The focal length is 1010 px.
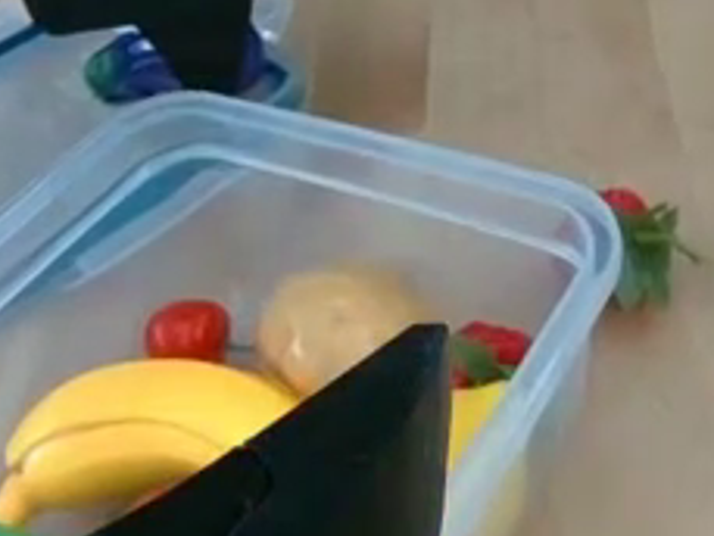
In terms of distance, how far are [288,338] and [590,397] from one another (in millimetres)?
85

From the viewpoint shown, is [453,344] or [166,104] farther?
[166,104]

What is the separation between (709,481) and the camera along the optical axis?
0.25m

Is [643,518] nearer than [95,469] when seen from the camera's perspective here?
Yes

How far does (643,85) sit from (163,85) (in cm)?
18.8

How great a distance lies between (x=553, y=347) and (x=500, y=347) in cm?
5.4

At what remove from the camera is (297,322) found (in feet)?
0.93

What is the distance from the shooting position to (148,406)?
0.28 meters

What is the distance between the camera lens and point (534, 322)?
30.2 cm

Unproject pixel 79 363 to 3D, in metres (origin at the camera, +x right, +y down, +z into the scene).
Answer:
(-0.086, 0.029, 0.342)

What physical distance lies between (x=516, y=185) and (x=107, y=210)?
0.487 feet

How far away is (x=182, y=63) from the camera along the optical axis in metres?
0.33

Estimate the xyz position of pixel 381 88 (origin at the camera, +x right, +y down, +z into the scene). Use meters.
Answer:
(0.011, -0.073, 0.411)

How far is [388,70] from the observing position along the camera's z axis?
418 mm

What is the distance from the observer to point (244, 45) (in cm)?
33.2

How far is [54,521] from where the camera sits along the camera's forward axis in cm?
29.0

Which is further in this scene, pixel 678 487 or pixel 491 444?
pixel 678 487
